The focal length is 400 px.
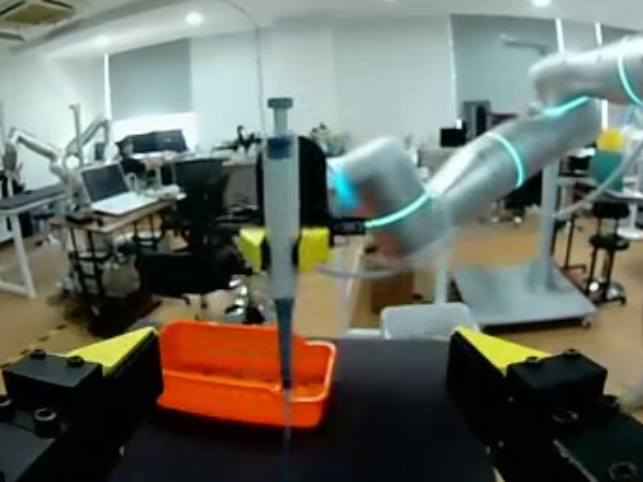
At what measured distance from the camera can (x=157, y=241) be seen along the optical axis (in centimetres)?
270.8

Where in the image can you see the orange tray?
(247, 376)

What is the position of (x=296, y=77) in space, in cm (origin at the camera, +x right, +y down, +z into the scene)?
(-32.1, -214.0, 489.5)

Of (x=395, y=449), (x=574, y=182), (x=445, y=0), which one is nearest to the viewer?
(x=395, y=449)

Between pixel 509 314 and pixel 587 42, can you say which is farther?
pixel 587 42

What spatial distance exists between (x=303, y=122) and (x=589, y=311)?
4.159m

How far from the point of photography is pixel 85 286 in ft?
6.820

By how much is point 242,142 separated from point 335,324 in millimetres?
2854

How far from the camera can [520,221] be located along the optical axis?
162.72 inches

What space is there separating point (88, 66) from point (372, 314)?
19.575ft

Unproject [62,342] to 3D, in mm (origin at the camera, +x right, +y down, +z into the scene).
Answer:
(-1552, 678, 1999)

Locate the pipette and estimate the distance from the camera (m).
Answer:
(283, 212), 0.270 m

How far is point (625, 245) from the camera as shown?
204.3 centimetres

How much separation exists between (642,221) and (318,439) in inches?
172.37

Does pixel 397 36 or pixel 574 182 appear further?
pixel 397 36

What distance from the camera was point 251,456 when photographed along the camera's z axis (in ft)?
1.563

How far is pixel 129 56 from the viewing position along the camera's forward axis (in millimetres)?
5236

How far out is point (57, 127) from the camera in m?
4.694

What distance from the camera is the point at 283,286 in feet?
0.919
